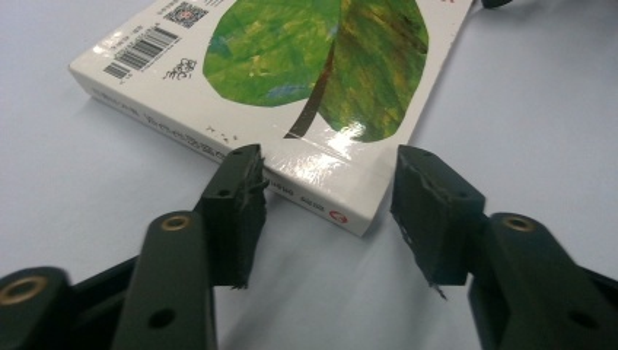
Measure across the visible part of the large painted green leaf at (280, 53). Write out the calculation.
Physical size: about 4.9 cm
Opposite edges: (207, 53), (327, 53)
Size in the image = 327 - 207 = 120 px
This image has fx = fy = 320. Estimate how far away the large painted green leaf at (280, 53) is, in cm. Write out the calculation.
Distance = focal length * physical size / size in the image = 320 * 4.9 / 120 = 13.1 cm
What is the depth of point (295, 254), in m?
0.106
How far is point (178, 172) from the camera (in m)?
0.119
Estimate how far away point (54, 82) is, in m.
0.138
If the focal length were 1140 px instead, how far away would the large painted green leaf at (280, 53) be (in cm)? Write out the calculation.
Distance = focal length * physical size / size in the image = 1140 * 4.9 / 120 = 46.5 cm
